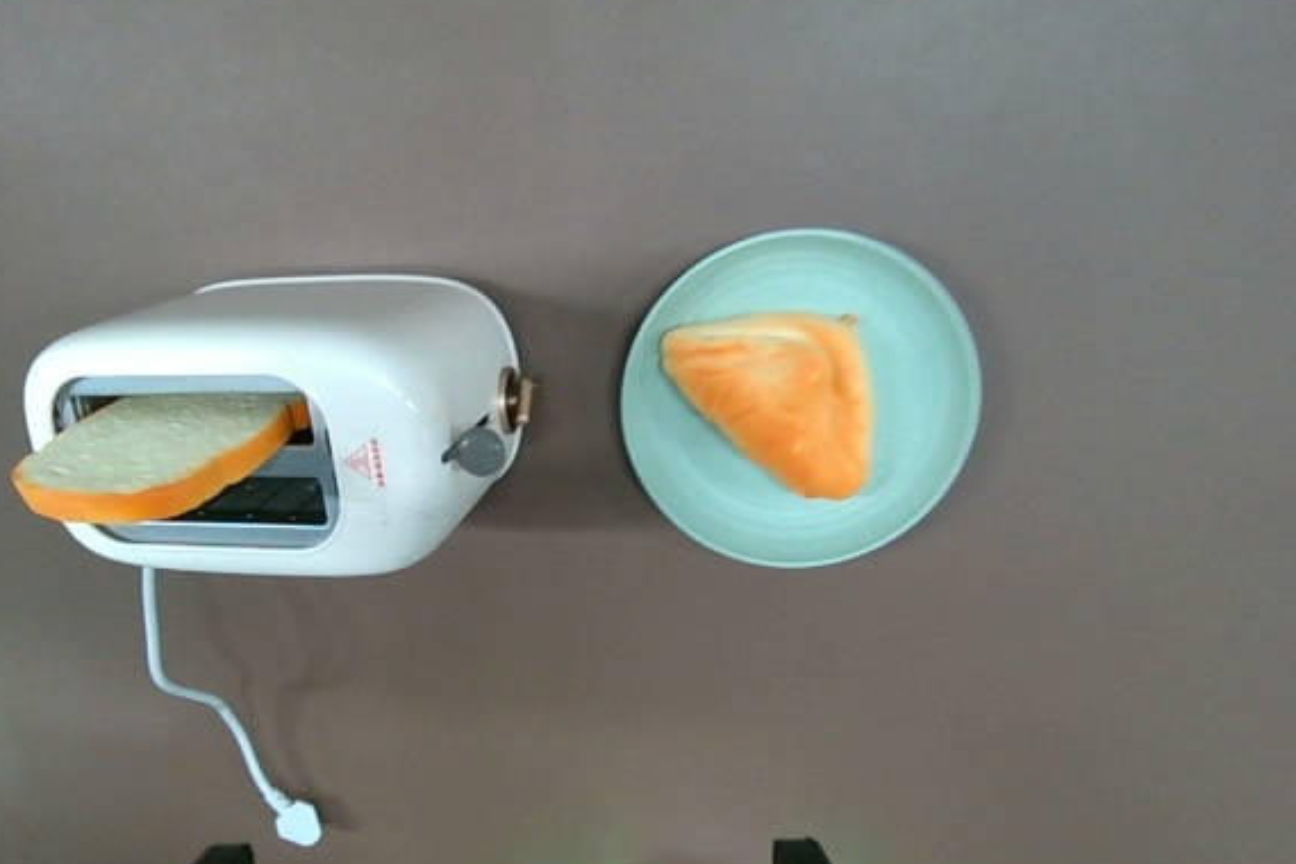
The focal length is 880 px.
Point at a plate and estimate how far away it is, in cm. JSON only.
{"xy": [717, 496], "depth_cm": 54.7}
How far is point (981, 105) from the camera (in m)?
0.45
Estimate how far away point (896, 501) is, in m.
0.52
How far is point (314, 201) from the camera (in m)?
0.53
